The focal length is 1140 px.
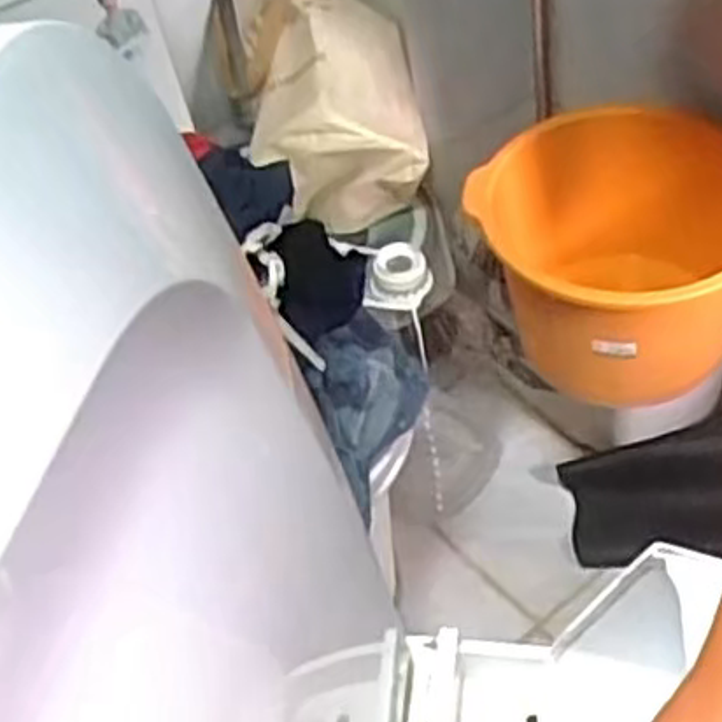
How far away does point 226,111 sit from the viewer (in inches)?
52.08

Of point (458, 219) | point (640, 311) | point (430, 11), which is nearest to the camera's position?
point (640, 311)

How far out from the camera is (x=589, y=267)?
4.729ft

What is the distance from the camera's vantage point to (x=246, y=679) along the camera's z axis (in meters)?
0.477

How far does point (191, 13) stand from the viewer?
1.233 m

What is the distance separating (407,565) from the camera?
1.477 metres

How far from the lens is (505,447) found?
5.062ft

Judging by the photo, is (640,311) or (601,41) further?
(601,41)

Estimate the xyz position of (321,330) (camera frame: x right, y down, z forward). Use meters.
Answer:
(-0.034, -0.027, 1.013)

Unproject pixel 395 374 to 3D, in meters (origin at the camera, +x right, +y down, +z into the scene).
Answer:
(0.034, 0.013, 1.121)

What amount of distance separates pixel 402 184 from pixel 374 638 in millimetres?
919

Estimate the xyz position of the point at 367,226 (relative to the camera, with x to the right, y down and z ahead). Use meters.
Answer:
(0.009, -0.165, 1.424)

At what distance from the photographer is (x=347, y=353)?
105.8cm

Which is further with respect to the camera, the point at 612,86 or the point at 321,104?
the point at 612,86

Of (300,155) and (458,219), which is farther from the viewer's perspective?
(458,219)

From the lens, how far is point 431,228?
1472 mm

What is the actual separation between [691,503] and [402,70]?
0.652 metres

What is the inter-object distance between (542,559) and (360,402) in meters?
0.536

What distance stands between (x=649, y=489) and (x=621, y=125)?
18.68 inches

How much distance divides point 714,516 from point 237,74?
0.792 metres

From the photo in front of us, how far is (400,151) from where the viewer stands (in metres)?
1.310

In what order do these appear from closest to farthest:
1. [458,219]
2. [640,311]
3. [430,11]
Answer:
[640,311]
[430,11]
[458,219]

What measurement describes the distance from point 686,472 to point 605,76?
0.516 metres
